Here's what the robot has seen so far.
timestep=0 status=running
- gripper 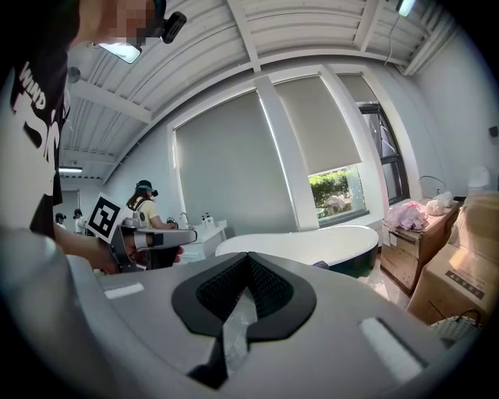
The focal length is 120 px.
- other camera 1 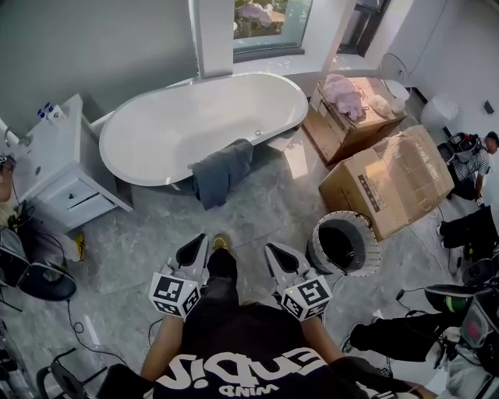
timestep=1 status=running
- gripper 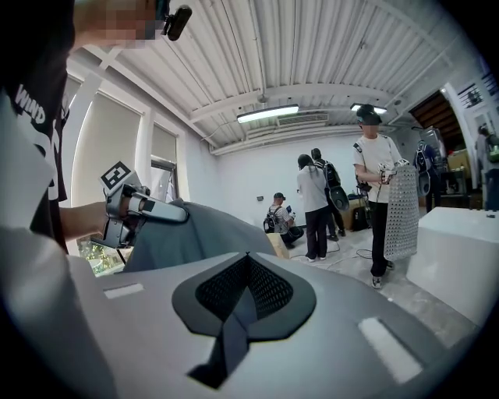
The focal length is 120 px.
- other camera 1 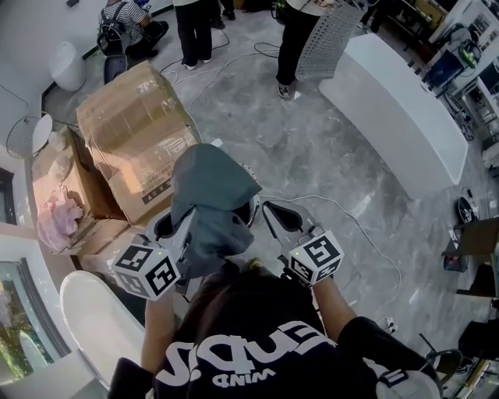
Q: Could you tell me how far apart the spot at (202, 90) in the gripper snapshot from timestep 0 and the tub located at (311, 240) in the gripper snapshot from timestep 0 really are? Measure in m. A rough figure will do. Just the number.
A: 2.5
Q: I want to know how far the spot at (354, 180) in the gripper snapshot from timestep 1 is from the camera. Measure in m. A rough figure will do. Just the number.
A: 2.6
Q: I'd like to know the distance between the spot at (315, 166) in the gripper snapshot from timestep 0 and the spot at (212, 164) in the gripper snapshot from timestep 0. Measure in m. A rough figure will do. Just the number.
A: 1.3
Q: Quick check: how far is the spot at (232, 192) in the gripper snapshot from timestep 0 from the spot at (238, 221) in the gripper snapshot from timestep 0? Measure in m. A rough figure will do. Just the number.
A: 0.4
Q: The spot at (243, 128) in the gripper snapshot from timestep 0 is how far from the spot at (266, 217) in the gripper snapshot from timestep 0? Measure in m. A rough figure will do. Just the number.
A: 1.2
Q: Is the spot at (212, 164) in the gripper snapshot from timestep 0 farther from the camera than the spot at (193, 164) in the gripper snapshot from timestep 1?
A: no
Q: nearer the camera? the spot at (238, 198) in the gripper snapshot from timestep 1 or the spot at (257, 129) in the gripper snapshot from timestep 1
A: spot at (257, 129) in the gripper snapshot from timestep 1
